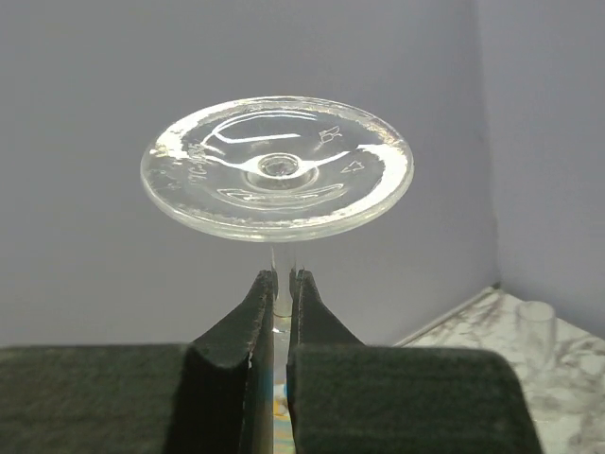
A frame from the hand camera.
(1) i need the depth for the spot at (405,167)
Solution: About 9.3 centimeters.
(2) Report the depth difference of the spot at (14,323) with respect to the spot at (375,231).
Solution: About -22.6 centimeters.
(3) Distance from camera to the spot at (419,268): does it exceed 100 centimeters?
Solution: No.
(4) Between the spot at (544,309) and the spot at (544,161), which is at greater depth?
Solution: The spot at (544,161).
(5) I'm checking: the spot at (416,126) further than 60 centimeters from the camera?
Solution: Yes.
